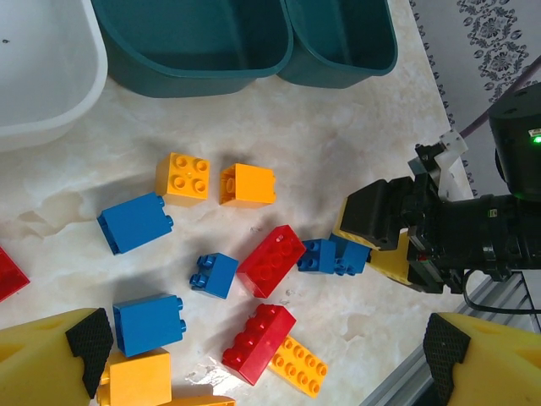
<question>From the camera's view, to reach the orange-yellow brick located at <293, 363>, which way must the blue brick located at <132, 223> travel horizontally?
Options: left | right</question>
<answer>right</answer>
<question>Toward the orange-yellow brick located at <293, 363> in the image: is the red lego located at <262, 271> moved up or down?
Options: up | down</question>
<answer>down</answer>
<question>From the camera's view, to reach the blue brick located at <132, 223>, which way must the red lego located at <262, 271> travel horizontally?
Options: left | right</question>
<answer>left</answer>
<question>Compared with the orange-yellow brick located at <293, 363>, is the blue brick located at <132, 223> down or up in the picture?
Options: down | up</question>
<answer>up</answer>
